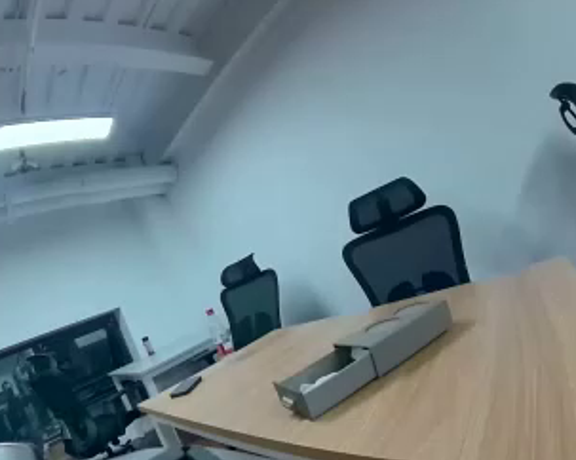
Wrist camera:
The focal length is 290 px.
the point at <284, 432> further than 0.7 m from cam No
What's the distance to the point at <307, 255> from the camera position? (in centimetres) ~222.4 cm
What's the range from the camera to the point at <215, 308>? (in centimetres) ~284.0 cm
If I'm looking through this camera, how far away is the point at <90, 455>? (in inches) ~48.6 in
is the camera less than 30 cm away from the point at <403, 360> No
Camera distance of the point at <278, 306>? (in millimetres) ~1834 mm
